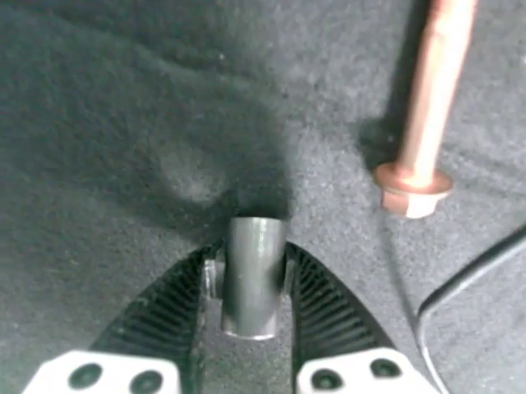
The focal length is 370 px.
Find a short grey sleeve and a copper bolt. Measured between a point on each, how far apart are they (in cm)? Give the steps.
Short grey sleeve: pixel (252, 287), depth ~ 11.5 cm
Copper bolt: pixel (427, 91), depth ~ 10.5 cm
Difference in the image plane ~ 7.6 cm
Depth difference = 11.5 - 10.5 = 1.0 cm
Straight-line distance = sqrt(difference in the image plane**2 + depth difference**2) = sqrt(7.6**2 + 1.0**2) = 7.7 cm
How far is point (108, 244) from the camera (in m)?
0.145
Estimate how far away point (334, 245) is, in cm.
13.9
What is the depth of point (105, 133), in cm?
12.1
